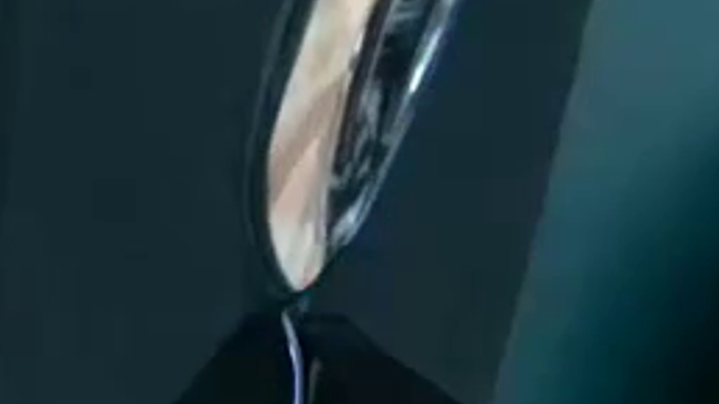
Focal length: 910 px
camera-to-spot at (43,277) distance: 17 cm
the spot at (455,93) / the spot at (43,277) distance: 9 cm
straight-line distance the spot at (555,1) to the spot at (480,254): 5 cm
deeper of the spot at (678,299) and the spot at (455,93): the spot at (678,299)
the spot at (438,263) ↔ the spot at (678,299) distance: 6 cm
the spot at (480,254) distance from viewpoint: 19 cm
